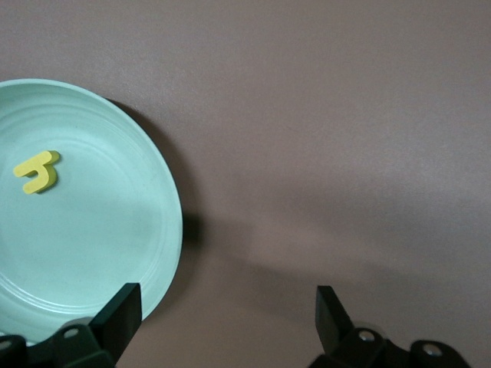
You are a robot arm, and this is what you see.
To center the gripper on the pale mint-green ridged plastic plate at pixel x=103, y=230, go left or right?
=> It's left for the pale mint-green ridged plastic plate at pixel x=103, y=230.
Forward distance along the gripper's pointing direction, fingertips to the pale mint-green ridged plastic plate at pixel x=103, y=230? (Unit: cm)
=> Approximately 7 cm.
